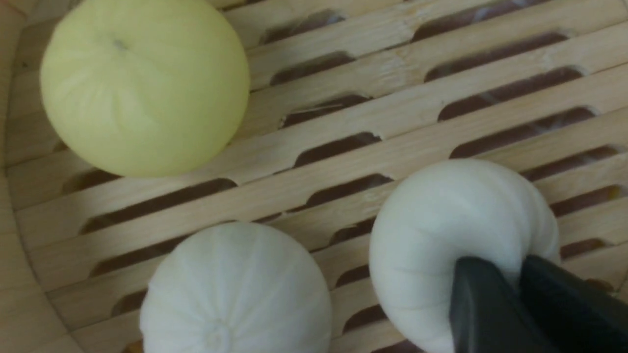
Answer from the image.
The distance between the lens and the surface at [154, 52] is 0.100 m.
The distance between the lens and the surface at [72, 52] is 0.101 m.
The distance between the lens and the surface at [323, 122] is 0.135 m.
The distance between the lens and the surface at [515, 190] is 0.105 m.
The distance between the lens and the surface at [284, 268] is 0.105 m.
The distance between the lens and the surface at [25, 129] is 0.131 m.
